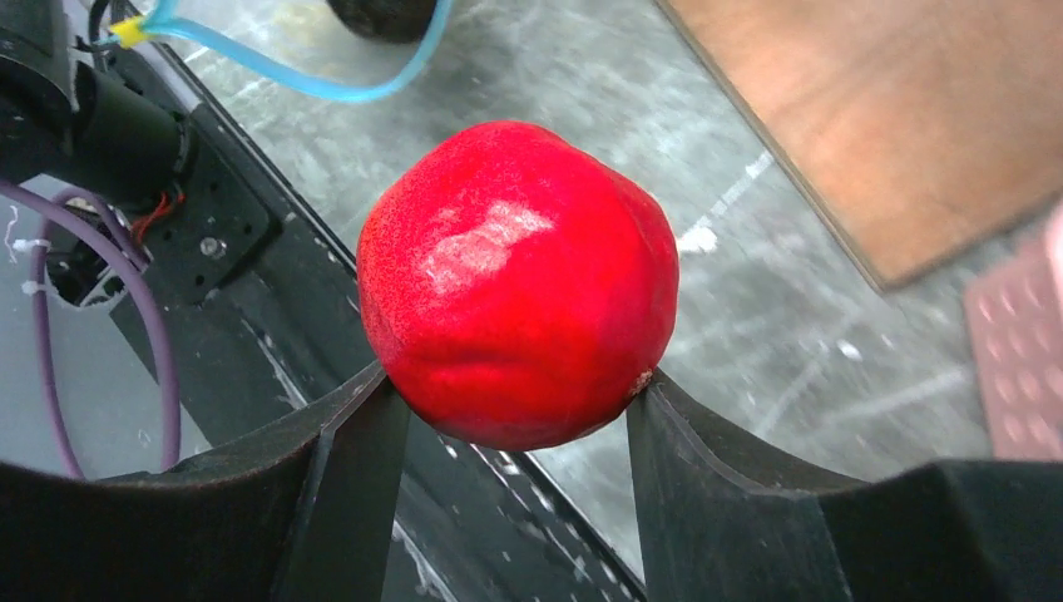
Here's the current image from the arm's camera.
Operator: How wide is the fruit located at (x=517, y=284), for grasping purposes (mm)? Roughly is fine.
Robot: 69 millimetres.
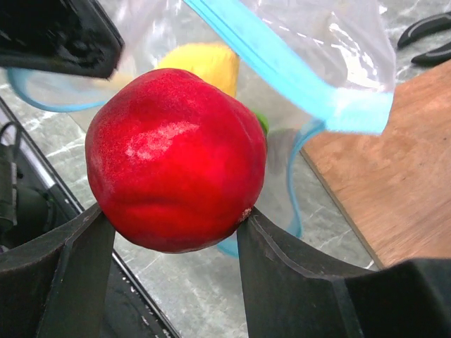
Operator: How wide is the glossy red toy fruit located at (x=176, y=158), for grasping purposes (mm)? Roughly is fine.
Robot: 67 millimetres.
